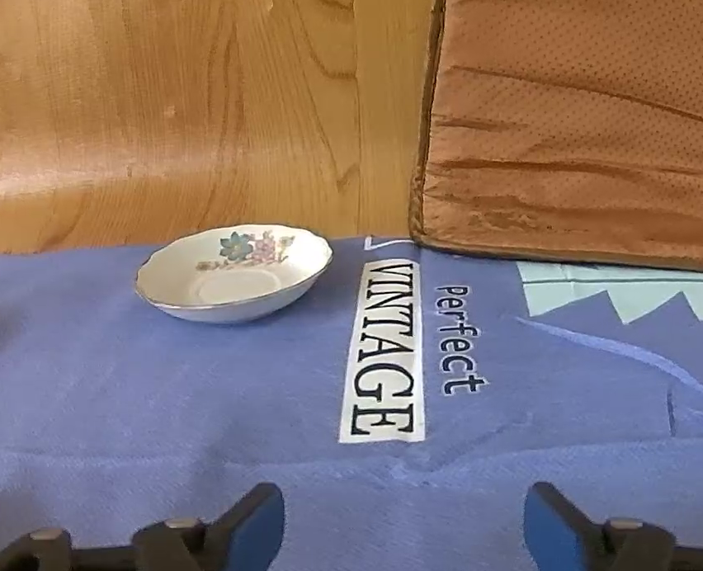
The small flowered plate at x=234, y=271 lies at a distance from the brown cushion at x=642, y=101 of about 316 millimetres.
distance from the spot at pixel x=36, y=348 to the spot at pixel x=674, y=199 is roughly 449 millimetres
Of the pair the spot at pixel x=690, y=398 and the brown cushion at x=642, y=101, the one farther out is the brown cushion at x=642, y=101.
The camera is separated from the small flowered plate at x=234, y=271 by 385 millimetres.
